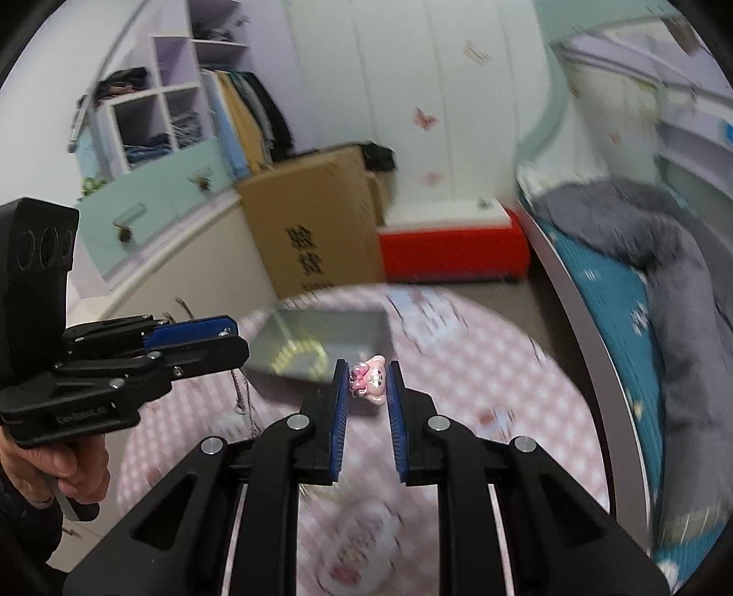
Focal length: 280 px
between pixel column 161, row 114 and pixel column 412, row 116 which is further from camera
Pixel column 412, row 116
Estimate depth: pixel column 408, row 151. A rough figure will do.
139 centimeters
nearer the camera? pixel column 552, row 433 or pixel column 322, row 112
Pixel column 552, row 433
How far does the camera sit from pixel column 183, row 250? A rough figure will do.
76 centimeters
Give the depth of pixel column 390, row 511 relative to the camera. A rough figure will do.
18 centimeters
